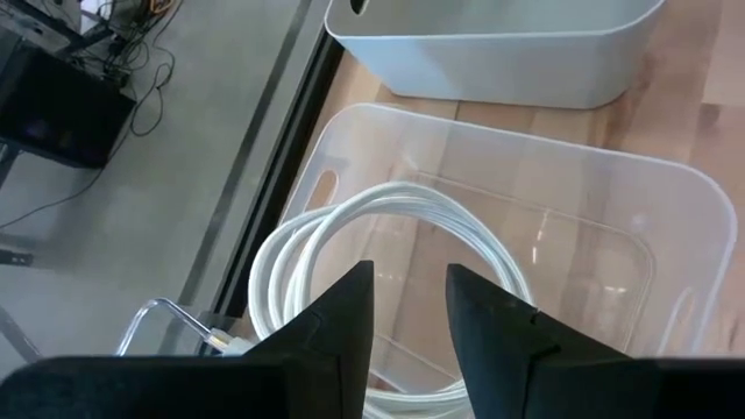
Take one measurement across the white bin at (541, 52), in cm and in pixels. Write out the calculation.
Actual size ≈ 17.3 cm
Edge pixels: (352, 54), (641, 54)
Apparent size = 641 - 352 = 289 px
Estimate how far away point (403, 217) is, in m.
0.281
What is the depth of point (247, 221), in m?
0.335
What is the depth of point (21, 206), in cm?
245.5
